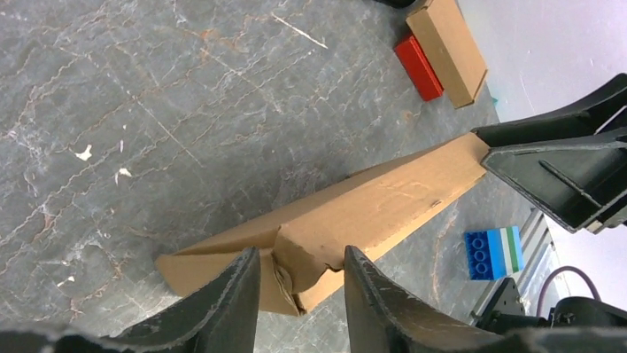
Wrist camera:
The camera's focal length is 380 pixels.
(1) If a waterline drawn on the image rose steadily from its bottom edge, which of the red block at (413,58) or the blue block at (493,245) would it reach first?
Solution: the blue block
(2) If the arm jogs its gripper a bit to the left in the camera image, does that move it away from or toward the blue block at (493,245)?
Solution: away from
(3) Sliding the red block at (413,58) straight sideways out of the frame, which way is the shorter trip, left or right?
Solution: right
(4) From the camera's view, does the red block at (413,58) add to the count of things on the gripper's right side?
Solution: yes
